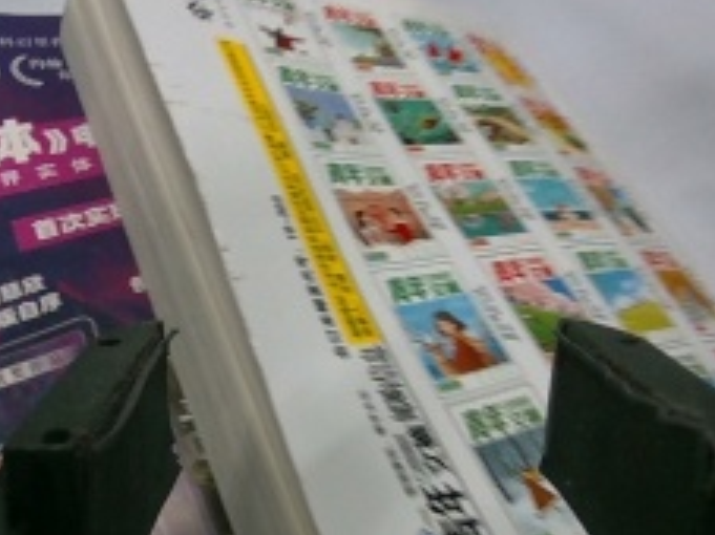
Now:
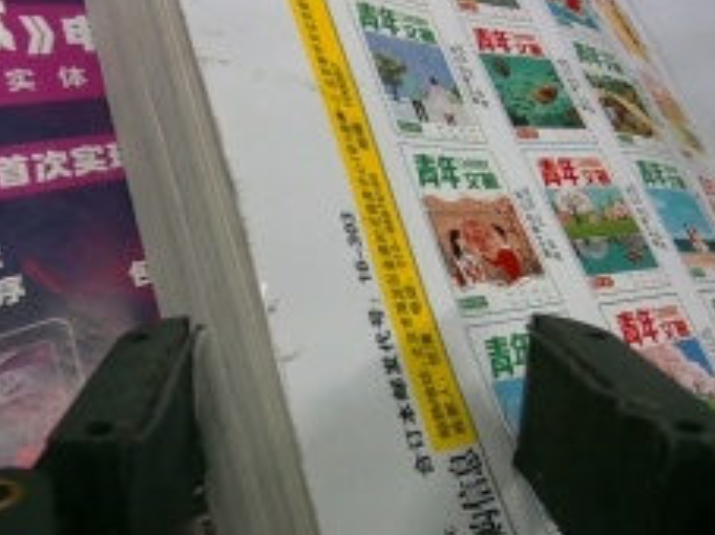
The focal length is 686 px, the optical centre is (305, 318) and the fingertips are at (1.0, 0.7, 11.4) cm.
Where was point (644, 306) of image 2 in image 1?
[514, 257]
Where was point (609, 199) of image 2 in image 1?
[483, 189]
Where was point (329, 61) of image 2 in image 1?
[259, 103]
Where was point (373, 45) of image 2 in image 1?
[292, 94]
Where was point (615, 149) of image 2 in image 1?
[489, 155]
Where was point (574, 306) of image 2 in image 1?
[458, 258]
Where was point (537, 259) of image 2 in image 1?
[425, 229]
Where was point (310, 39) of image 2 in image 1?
[244, 90]
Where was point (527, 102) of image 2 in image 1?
[414, 128]
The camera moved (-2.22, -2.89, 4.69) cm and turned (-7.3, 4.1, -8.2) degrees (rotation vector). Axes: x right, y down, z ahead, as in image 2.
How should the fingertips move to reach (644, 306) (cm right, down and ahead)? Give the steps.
Match in image 1: (514, 257)
Lens distortion: small
Corrected for the turn = (514, 257) rotated by (7.3, -4.1, 8.2) degrees = (477, 197)
Shift in x = 477 - 644 = -167 px
Pixels from centre = 477 - 305 = 172 px
Depth = (focal length * move right - pixels from centre * move ahead) / shift = (686 * (-2.22) - 172 * 4.69) / (-167) = (-1522.92 - 806.68) / (-167) = -2329.6 / (-167) = 13.9 cm
Right of the camera = (x - centre x) * depth / focal length = (644 - 305) * 13.9 / 686 = 6.9 cm
Down from the camera = (y - centre y) * depth / focal length = (306 - 318) * 13.9 / 686 = -0.2 cm
From the fingertips = (right, down, depth) - fingertips = (6.9, -0.2, 13.9) - (1.0, 0.7, 11.4) = (5.9, -0.9, 2.5) cm
If I closed now, would that point be between the fingertips? no
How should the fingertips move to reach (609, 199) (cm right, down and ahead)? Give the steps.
Match in image 1: (483, 189)
Lens distortion: small
Corrected for the turn = (483, 189) rotated by (7.3, -4.1, 8.2) degrees = (459, 123)
Shift in x = 459 - 609 = -150 px
Pixels from centre = 459 - 305 = 154 px
Depth = (focal length * move right - pixels from centre * move ahead) / shift = (686 * (-2.22) - 154 * 4.69) / (-150) = (-1522.92 - 722.26) / (-150) = -2245.18 / (-150) = 15.0 cm
Right of the camera = (x - centre x) * depth / focal length = (609 - 305) * 15.0 / 686 = 6.6 cm
Down from the camera = (y - centre y) * depth / focal length = (199 - 318) * 15.0 / 686 = -2.6 cm
From the fingertips = (right, down, depth) - fingertips = (6.6, -2.6, 15.0) - (1.0, 0.7, 11.4) = (5.6, -3.3, 3.6) cm
If I closed now, would that point be between the fingertips? no
